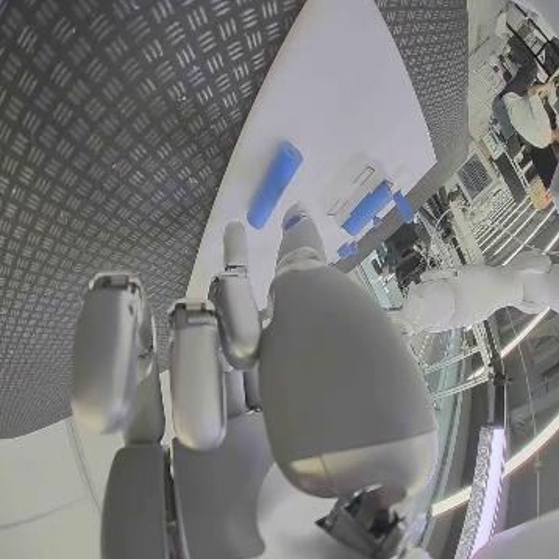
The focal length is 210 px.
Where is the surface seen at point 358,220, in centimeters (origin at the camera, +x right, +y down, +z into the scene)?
(8.9, -5.4, 22.7)

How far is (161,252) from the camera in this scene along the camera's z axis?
0.449ft

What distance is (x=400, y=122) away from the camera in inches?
6.29

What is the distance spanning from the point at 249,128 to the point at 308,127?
40 millimetres

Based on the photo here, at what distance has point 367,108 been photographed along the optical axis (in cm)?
12.8

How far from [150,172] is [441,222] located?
3.049 feet

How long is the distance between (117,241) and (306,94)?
12.8 centimetres

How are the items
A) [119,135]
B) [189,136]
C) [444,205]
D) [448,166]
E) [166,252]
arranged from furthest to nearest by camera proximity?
[444,205] > [448,166] > [166,252] > [189,136] > [119,135]

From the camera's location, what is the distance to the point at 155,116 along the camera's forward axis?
7.0 centimetres

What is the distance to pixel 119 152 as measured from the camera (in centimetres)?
7.1

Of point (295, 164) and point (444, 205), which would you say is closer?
point (295, 164)

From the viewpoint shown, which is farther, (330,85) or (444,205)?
(444,205)

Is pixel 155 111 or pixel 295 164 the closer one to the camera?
pixel 155 111

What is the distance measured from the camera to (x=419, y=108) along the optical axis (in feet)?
0.509

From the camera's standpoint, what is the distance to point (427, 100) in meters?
0.150

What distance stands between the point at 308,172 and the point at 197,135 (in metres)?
0.091

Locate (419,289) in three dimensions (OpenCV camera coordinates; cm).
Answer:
(28.7, 1.5, 37.9)

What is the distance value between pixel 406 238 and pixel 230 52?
186.0cm

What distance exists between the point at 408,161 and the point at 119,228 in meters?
0.319

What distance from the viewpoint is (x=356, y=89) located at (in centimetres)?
11.0

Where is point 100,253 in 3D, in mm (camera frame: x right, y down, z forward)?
(-109, -13, 102)

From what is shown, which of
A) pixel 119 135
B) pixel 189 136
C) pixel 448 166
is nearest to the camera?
pixel 119 135

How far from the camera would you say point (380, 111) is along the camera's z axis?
0.136 m
